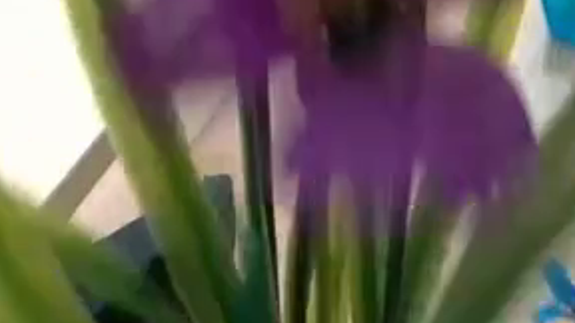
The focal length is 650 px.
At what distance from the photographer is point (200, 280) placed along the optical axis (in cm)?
8.6

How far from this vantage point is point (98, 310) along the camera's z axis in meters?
0.067

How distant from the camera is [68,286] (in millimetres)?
66

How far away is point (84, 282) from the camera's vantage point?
0.071 meters

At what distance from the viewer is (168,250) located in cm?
8.0

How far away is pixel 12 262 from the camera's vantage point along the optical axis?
65 millimetres

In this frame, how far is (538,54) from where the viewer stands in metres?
0.429
